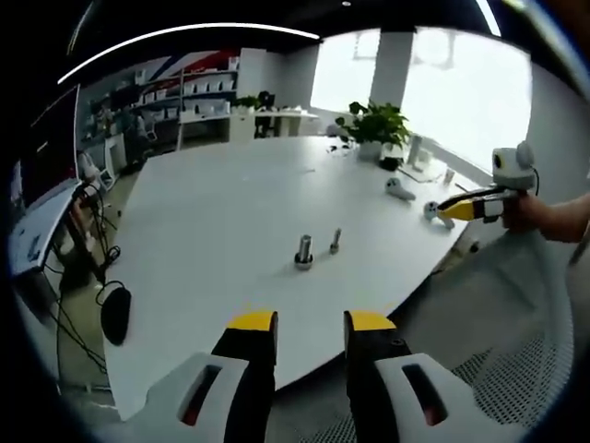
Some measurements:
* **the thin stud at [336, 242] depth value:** 16 inches
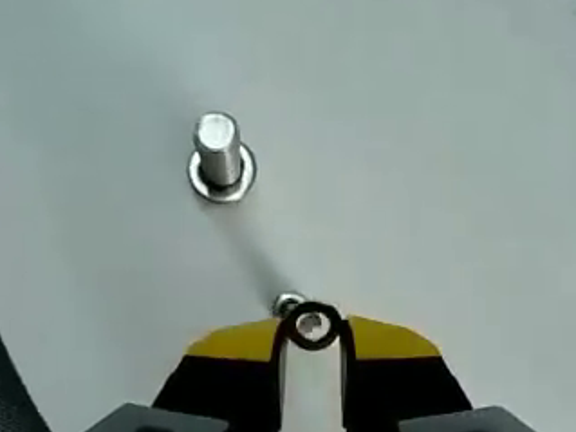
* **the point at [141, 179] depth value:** 8 inches
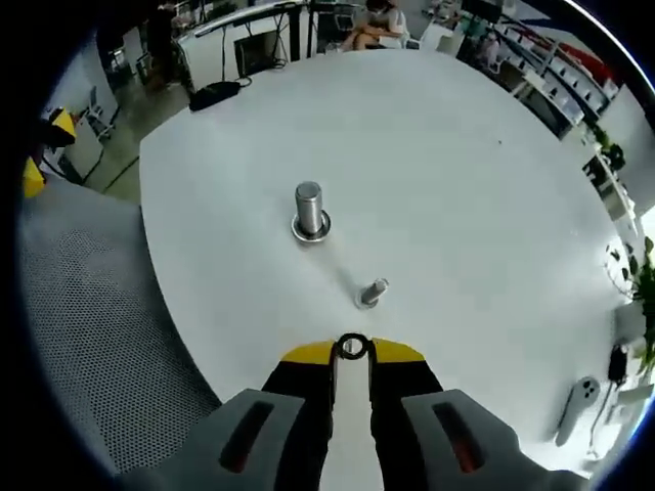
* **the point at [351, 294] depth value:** 8 inches
